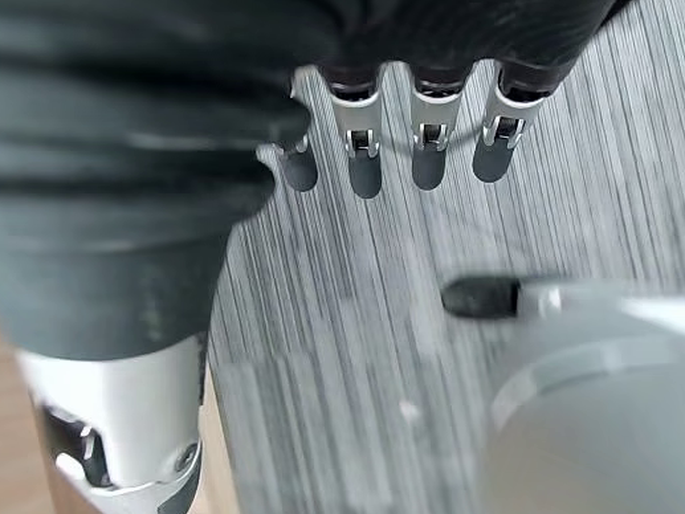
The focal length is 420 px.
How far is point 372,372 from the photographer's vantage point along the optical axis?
626mm

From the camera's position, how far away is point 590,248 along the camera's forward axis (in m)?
0.532

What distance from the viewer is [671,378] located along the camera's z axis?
171 millimetres

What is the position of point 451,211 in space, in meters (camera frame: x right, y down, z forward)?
(0.152, -0.064, 0.589)

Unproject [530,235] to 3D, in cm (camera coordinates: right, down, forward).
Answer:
(24.8, -2.9, 55.4)

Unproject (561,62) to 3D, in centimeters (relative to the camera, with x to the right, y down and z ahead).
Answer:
(5.2, -4.6, 10.1)

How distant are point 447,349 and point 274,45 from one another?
1.902 feet

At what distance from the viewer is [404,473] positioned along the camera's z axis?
609 mm

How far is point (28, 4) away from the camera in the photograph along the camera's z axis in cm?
3.9

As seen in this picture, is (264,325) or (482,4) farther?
(264,325)

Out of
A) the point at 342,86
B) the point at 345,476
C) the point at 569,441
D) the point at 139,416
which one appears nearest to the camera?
the point at 139,416

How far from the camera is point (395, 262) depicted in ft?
2.016

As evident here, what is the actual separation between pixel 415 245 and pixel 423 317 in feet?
0.342

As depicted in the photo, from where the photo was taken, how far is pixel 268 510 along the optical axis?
0.684 metres

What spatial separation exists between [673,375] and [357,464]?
547 mm

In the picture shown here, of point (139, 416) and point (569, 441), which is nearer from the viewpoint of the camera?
point (139, 416)

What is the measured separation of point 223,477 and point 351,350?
307 millimetres

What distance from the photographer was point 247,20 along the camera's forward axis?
0.160 feet

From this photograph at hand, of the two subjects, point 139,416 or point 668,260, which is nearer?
point 139,416

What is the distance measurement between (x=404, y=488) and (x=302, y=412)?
19.1 cm

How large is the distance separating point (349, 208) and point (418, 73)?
19.98 inches

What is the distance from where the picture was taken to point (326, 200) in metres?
0.651

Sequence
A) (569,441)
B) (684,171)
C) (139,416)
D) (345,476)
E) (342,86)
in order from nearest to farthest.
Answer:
(139,416) < (342,86) < (569,441) < (684,171) < (345,476)
